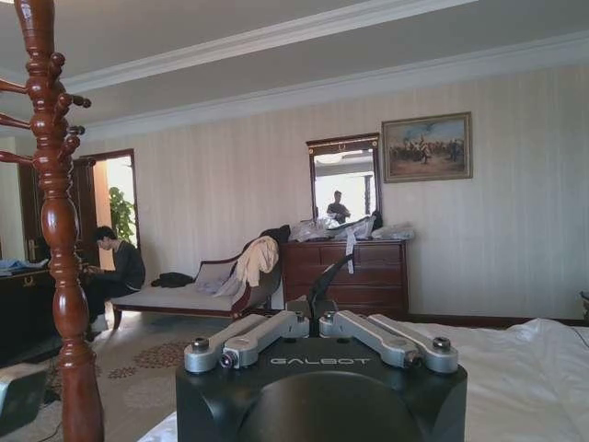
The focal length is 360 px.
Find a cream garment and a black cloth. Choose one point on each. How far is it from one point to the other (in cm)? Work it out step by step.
Cream garment: at (259, 258), depth ≈ 328.5 cm
Black cloth: at (130, 269), depth ≈ 393.5 cm
Offset across the image ≈ 148.4 cm
Depth offset = 393.5 − 328.5 = 65.0 cm
Straight-line distance = √(offset across the image² + depth offset²) = √(148.4² + 65.0²) = 162.0 cm
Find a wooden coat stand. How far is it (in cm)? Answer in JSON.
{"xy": [58, 140], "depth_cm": 94.0}
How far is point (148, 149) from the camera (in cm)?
463.0
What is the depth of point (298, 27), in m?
2.79
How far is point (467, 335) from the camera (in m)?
1.56
